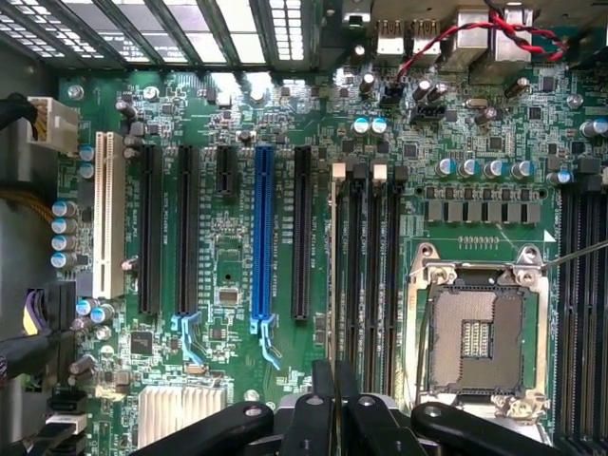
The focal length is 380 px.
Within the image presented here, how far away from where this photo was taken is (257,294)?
196 millimetres

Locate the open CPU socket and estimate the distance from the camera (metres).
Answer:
(475,336), 0.201 metres

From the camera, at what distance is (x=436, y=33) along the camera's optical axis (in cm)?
18.5

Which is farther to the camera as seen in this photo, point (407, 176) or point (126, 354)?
point (126, 354)

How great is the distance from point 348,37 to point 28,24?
14.7 cm

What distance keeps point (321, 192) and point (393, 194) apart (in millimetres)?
38

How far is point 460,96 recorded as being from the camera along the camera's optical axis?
0.661ft

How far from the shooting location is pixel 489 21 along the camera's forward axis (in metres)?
0.173

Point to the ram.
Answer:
[332, 285]

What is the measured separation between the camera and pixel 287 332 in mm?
204

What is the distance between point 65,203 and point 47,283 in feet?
0.151

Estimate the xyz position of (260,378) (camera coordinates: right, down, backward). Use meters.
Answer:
(-0.023, 0.080, -0.204)

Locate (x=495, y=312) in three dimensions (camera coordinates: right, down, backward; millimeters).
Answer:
(103, 43, -200)

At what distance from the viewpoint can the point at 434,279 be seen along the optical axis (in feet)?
0.649

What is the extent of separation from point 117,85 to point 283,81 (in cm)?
9.2

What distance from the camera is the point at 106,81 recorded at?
0.204 meters

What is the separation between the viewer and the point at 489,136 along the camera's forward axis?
201 millimetres
